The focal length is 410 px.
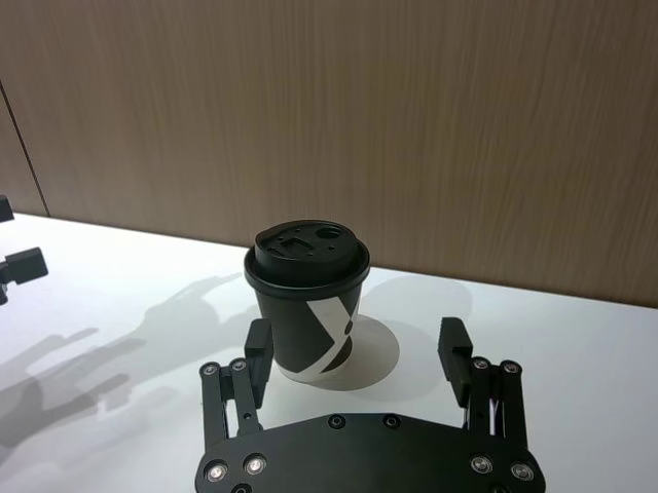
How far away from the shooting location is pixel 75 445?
0.267 metres

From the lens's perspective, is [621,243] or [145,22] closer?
[621,243]

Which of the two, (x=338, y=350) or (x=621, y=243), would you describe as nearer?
(x=338, y=350)

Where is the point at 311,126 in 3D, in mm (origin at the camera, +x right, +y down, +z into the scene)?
(-20, -122, 410)

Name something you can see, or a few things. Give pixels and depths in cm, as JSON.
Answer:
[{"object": "cup", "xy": [305, 308], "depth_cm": 26.4}]

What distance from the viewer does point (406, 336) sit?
0.356 metres

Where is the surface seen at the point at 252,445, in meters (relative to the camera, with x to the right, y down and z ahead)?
(-0.022, 0.054, 0.110)

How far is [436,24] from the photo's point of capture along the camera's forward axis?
334mm

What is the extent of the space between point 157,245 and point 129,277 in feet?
0.247

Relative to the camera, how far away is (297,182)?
17.51 inches

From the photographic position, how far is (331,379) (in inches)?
12.38

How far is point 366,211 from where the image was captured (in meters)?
0.435

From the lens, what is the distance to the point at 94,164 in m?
0.524

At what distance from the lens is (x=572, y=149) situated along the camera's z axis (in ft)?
1.136

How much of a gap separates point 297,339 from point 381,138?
216 mm

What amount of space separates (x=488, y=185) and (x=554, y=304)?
5.24 inches

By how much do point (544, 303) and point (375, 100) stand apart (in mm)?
255
